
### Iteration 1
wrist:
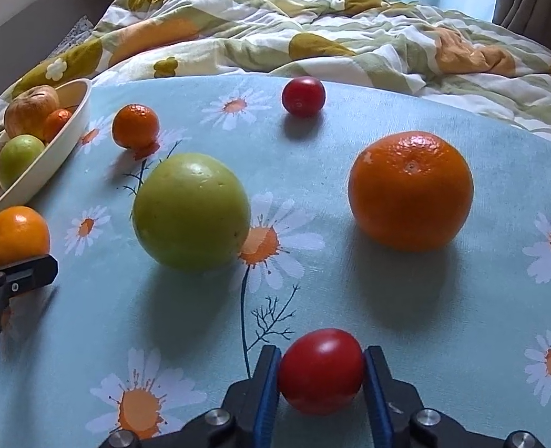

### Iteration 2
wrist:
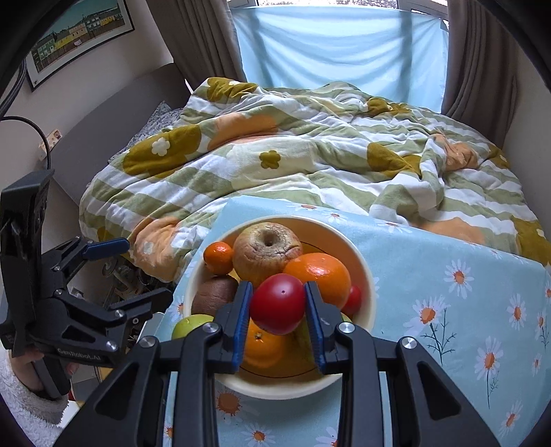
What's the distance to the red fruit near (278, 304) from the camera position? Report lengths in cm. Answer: The distance between the camera and the red fruit near (278, 304) comes out to 10.1 centimeters.
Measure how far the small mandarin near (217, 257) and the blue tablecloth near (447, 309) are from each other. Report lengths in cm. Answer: distance from the small mandarin near (217, 257) to the blue tablecloth near (447, 309) is roughly 28.1 centimeters
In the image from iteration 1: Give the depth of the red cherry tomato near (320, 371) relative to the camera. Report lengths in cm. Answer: The depth at the red cherry tomato near (320, 371) is 9.8 centimeters.
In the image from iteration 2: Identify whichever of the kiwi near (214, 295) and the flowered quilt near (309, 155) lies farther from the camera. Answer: Of the two, the kiwi near (214, 295) and the flowered quilt near (309, 155), the farther is the flowered quilt.
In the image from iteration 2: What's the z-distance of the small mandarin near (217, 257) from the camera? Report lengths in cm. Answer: The small mandarin near (217, 257) has a depth from the camera of 21.9 centimeters.
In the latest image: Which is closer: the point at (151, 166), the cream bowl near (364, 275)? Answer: Comparing the point at (151, 166) with the cream bowl near (364, 275), the nearer to the camera is the cream bowl near (364, 275).
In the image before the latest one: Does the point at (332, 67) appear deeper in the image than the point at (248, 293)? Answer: Yes
